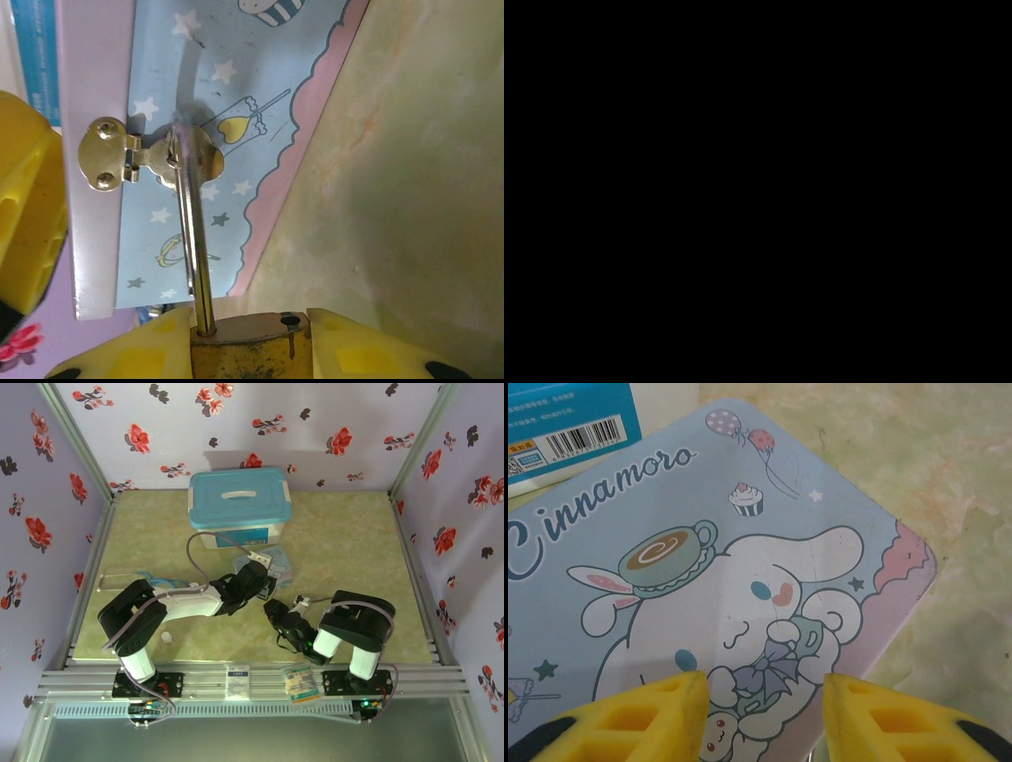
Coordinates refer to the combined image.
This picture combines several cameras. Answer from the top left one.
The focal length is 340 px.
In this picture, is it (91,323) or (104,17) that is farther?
(91,323)

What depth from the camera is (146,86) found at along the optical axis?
0.088 metres

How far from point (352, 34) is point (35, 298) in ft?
0.443

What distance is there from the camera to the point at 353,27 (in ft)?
0.314

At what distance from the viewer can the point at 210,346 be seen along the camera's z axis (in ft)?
0.240

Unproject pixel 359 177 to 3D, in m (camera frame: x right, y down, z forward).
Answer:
(0.030, -0.003, 0.095)

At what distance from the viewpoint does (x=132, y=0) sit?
0.076 metres

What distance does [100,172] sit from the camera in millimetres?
95

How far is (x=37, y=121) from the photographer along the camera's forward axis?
3.26 inches

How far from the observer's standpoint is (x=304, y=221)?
12.0 cm

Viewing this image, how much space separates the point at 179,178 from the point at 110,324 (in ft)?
2.309

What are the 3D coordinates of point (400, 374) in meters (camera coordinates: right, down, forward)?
(0.027, 0.034, 0.061)

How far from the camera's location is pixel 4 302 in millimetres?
113

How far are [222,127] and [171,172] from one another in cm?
2.0

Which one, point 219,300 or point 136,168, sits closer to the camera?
point 136,168

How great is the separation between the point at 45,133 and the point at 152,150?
2.7 centimetres

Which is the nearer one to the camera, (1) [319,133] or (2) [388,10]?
(2) [388,10]
